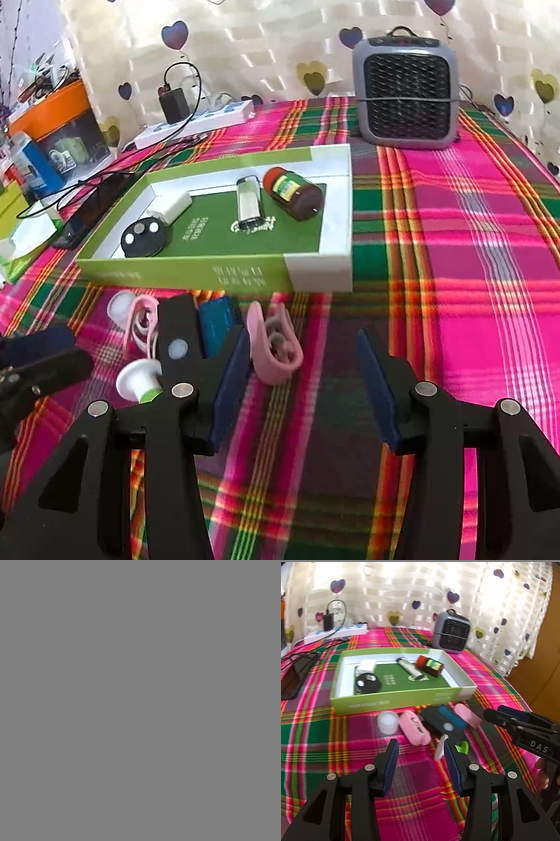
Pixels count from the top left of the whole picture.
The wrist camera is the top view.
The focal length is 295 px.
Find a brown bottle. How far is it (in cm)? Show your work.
Location: (296, 192)
Edge pixels: (281, 205), (303, 178)
Size in pixels = sqrt((303 - 281)^2 + (205 - 178)^2) = 35 px
Actual size: about 2.8 cm
Distance = focal length * actual size / size in pixels = 295 * 2.8 / 35 = 23.6 cm
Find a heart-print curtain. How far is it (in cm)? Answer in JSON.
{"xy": [303, 10], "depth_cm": 38.6}
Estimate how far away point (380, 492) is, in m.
0.100
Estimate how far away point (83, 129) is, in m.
0.470
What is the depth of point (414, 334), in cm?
15.5
